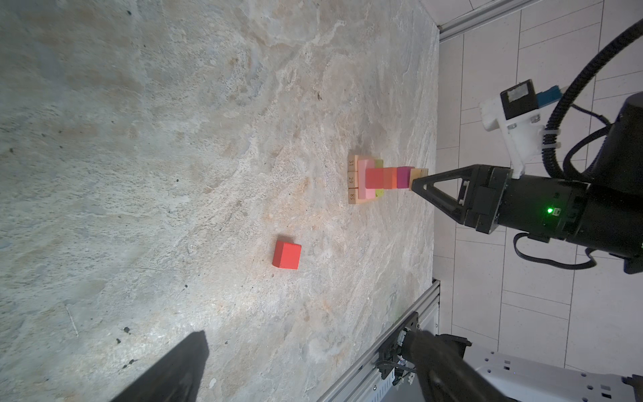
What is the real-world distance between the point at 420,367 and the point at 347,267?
12.01 inches

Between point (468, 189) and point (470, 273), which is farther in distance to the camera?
point (470, 273)

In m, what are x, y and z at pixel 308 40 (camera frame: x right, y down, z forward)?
(-0.002, -0.215, 0.298)

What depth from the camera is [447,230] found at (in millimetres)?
738

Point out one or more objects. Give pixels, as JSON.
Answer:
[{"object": "tan cube", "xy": [419, 173]}]

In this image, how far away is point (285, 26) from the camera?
0.888 ft

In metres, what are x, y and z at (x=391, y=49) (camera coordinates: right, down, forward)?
(0.166, -0.312, 0.456)

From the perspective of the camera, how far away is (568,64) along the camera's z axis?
53.3 cm

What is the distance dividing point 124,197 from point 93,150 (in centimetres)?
3.5

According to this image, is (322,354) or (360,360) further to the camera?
(360,360)

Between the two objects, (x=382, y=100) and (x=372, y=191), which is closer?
(x=372, y=191)

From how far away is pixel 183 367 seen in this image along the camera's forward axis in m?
0.073

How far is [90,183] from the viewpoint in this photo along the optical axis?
0.528ft

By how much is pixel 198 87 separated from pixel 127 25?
57mm

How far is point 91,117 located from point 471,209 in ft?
1.242

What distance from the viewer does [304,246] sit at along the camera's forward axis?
314mm

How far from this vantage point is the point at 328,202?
344 millimetres

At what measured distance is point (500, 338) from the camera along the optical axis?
68.1cm
